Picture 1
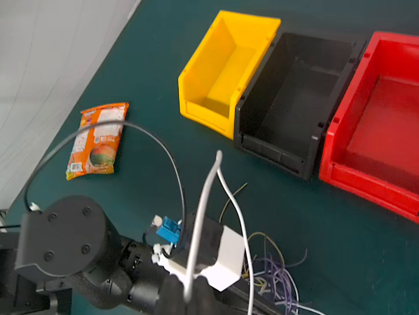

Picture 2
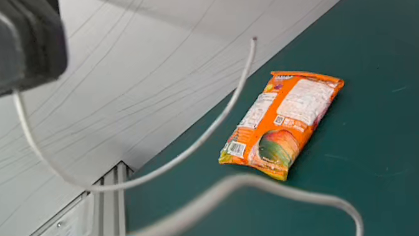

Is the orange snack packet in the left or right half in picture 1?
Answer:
left
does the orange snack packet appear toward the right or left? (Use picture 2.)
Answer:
right
